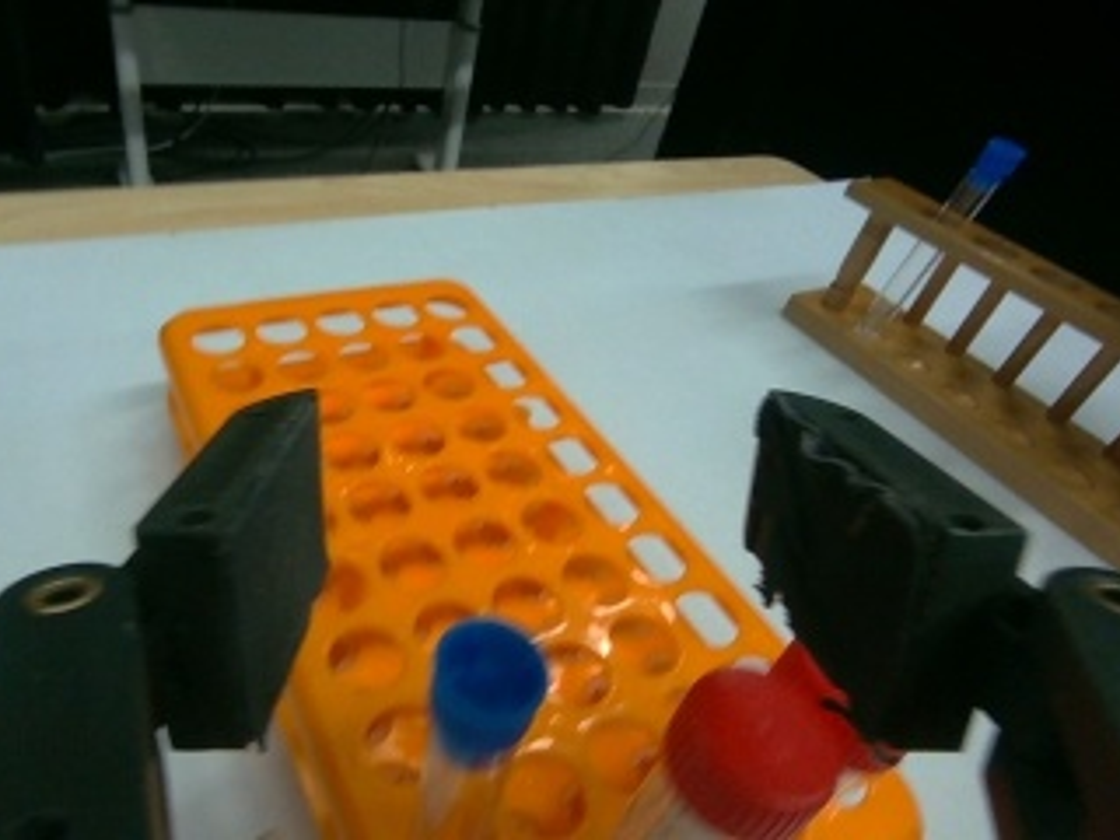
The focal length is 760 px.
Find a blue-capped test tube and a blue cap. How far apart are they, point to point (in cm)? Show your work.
Blue-capped test tube: pixel (1002, 155), depth ≈ 34.5 cm
Blue cap: pixel (488, 659), depth ≈ 10.6 cm
Offset in the image plane ≈ 28.7 cm
Depth offset = 34.5 − 10.6 = 23.9 cm
Total distance = √(offset in the image plane² + depth offset²) = √(28.7² + 23.9²) = 37.3 cm
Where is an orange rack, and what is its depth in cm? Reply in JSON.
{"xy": [491, 516], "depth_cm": 22.0}
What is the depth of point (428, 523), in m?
0.214
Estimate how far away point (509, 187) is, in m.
0.578
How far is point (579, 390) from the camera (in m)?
0.358
